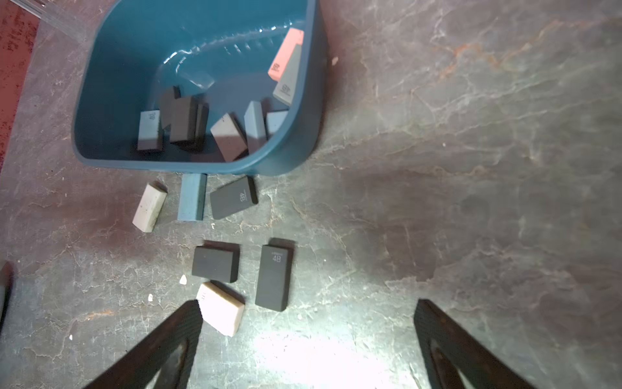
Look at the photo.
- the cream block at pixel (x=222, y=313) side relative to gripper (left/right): Left.
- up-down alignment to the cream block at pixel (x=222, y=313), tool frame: Down: 8.0 cm.
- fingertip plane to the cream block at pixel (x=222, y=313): 5.8 cm.
